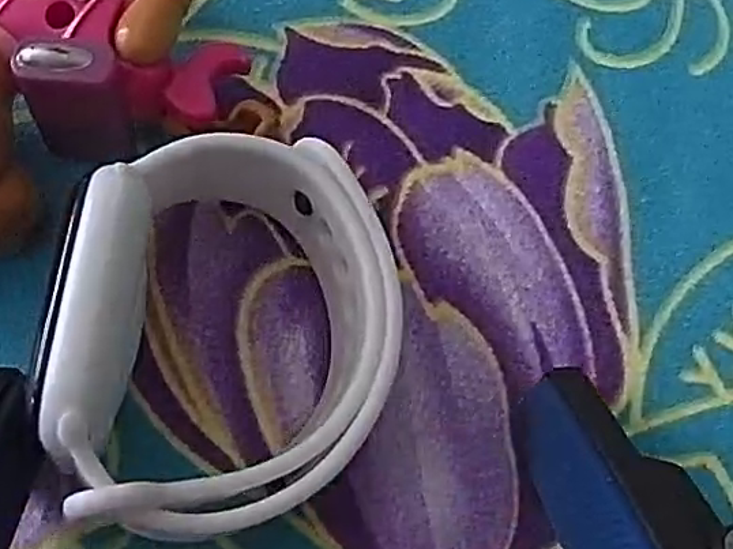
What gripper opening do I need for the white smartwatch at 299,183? About 4.9 cm.
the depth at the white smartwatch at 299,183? About 12.4 cm.
